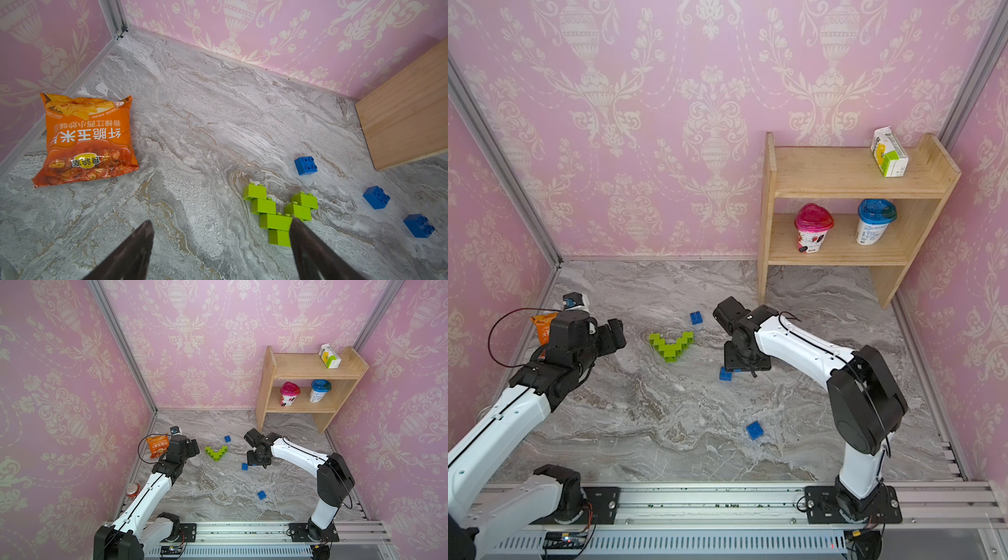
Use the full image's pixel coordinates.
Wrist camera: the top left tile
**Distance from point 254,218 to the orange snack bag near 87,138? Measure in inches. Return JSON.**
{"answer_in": 11.4}

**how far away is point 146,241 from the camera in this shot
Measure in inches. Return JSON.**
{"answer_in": 3.4}

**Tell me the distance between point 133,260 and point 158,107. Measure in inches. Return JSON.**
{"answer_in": 11.8}

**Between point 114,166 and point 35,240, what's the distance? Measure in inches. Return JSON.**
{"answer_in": 4.7}

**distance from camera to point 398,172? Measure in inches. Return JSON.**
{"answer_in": 15.6}

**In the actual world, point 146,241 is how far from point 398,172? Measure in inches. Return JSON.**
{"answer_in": 22.7}

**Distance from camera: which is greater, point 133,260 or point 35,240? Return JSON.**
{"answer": "point 35,240"}

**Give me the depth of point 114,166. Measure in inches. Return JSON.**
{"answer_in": 9.8}

